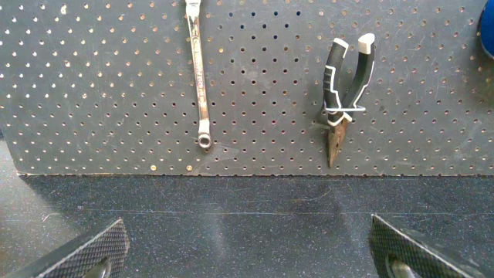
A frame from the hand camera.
- Fingertips: closer than 20 inches to the pegboard located at (92,85)? (Y/N)
- Y.
- what's the in-plane offset to the wrench located at (196,69) from the tool tip's line
Use inches.
- Left 2.8 inches, then up 0.6 inches.
